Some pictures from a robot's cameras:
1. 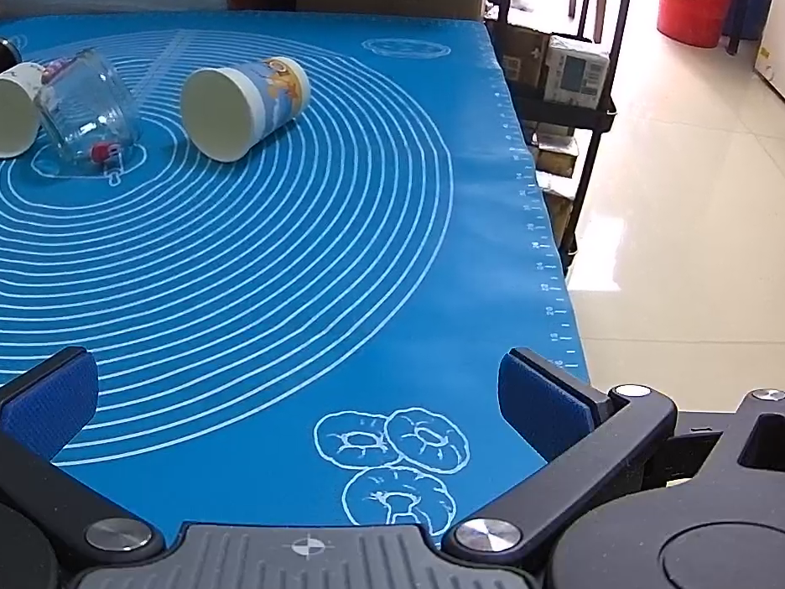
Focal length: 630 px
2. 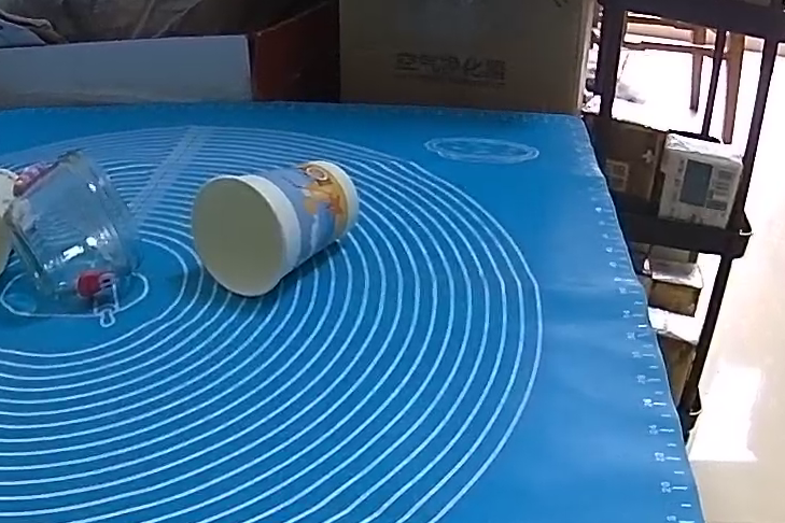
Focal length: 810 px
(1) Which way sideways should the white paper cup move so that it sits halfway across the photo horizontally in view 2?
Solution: right
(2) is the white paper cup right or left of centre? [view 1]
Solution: left
